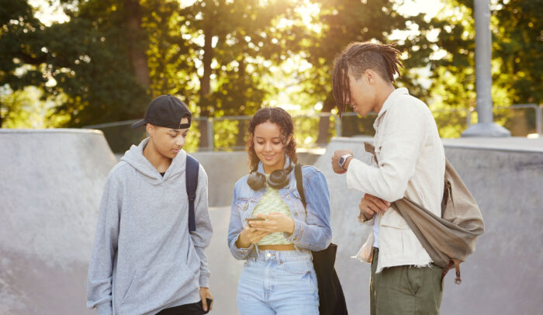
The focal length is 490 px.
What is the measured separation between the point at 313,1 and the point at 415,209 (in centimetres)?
2420

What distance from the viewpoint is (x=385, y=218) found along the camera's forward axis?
2344 millimetres

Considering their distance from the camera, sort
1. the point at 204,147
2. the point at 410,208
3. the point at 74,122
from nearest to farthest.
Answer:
the point at 410,208
the point at 204,147
the point at 74,122

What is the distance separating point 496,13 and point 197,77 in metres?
16.5

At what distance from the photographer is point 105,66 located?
2194 centimetres

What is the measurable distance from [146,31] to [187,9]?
7.81ft

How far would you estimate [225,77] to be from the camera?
2669cm

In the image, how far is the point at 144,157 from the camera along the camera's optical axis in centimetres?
295

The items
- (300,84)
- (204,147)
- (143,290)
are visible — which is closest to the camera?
(143,290)

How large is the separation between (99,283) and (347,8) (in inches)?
915

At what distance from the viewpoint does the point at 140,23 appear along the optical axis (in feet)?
78.9

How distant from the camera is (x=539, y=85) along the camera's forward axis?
987 inches

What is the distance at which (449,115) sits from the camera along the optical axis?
1661cm

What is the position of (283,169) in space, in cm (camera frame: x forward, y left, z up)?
(301, -7, -7)

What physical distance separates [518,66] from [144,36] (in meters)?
19.9

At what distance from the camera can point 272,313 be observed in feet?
9.38

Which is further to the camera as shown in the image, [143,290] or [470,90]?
[470,90]

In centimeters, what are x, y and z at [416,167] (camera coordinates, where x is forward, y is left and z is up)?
(227, -68, -5)

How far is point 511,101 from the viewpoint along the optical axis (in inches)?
1032

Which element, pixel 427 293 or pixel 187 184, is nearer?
pixel 427 293

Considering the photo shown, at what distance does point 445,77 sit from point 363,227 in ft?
102

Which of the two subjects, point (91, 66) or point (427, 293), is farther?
point (91, 66)

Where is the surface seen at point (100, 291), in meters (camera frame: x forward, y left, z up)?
(2.78, 0.97, -0.76)
